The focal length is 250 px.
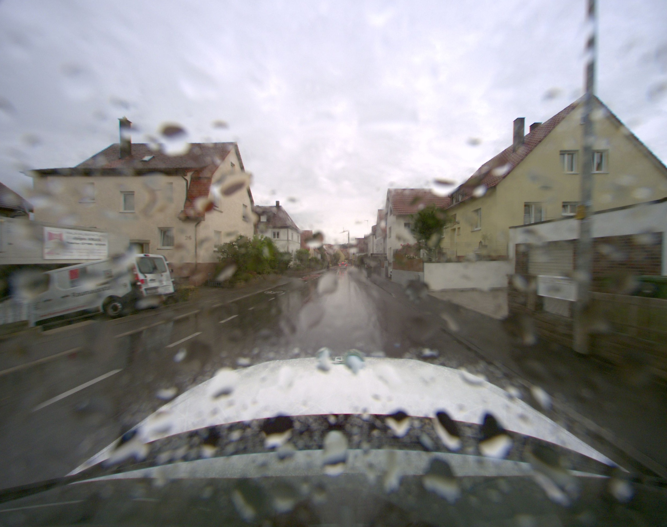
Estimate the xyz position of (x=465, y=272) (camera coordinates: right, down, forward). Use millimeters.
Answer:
(6021, 487, 11847)

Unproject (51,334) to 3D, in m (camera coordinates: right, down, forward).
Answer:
(-6.17, 1.54, 5.36)

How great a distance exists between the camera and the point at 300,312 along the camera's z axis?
797 cm

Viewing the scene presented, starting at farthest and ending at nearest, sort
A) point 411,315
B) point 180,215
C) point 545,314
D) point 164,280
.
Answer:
point 180,215 → point 164,280 → point 411,315 → point 545,314

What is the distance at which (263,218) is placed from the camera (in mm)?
39749

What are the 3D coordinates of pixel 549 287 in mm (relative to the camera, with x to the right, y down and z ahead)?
(3931, 460, 4654)

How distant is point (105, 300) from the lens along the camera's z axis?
25.8 feet

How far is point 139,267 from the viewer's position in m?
8.17

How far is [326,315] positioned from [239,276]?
36.1ft

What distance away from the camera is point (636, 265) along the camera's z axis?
6.80 m

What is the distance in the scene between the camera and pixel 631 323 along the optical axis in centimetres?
326

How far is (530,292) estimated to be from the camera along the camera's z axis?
16.7 feet

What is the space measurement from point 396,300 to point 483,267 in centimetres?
499

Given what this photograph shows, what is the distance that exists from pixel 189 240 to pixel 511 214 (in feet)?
61.6

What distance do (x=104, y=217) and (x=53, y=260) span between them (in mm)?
9579

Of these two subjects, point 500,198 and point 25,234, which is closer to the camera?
point 25,234

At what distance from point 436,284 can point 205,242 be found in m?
13.9

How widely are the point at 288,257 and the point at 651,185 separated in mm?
33718

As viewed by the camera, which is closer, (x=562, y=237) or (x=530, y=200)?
(x=562, y=237)

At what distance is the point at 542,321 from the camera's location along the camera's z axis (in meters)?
4.64

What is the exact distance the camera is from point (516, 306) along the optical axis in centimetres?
556

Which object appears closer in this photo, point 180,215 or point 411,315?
point 411,315

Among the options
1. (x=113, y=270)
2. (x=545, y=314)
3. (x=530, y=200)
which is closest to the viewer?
(x=545, y=314)
